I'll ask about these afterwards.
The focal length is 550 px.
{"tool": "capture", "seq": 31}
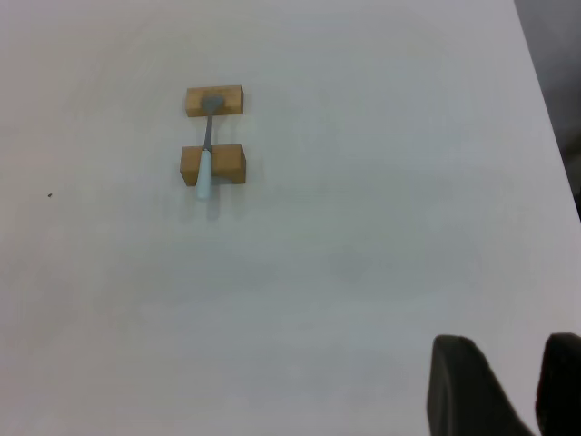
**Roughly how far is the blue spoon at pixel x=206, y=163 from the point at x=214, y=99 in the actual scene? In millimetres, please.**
104

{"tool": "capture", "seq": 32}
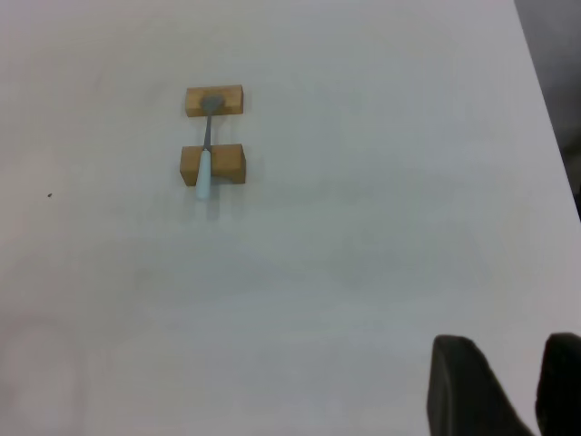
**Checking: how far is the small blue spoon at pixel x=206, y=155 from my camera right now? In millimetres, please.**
530

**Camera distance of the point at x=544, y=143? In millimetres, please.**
557

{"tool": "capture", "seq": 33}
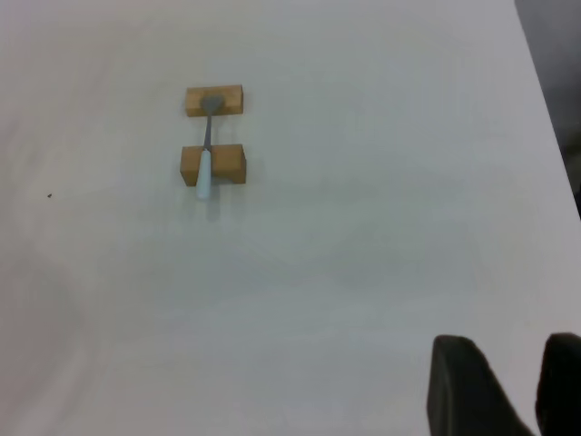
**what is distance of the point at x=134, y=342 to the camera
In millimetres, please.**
489

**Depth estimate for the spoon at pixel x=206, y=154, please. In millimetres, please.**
532

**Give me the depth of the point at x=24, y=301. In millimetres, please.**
515

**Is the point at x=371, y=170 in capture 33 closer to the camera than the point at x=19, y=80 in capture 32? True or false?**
True.

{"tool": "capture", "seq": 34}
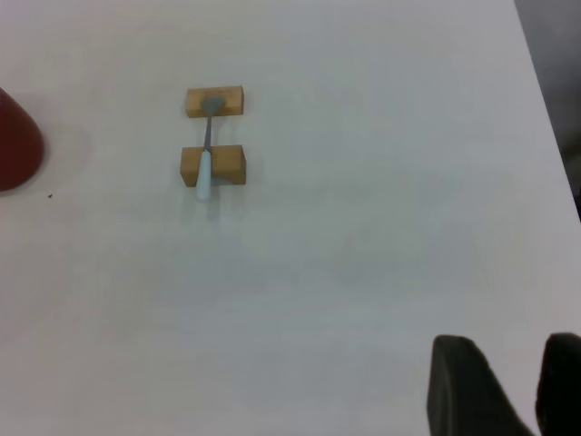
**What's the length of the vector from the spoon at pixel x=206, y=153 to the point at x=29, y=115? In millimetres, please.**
198

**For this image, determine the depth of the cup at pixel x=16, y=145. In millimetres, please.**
545

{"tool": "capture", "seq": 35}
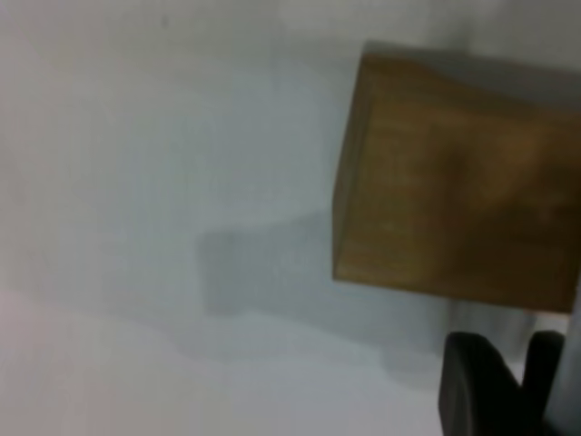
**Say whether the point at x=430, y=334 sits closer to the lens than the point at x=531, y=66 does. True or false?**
False.

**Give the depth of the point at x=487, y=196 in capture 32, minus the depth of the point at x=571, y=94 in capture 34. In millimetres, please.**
-429

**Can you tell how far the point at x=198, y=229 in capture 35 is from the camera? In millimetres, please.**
146

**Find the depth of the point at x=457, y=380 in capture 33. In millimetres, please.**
100

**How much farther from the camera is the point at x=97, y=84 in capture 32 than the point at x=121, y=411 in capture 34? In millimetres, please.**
176

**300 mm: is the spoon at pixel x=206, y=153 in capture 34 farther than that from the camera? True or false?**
True.

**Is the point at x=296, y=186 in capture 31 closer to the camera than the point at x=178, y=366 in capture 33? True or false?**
False.

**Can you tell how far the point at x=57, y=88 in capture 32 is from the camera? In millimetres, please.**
638

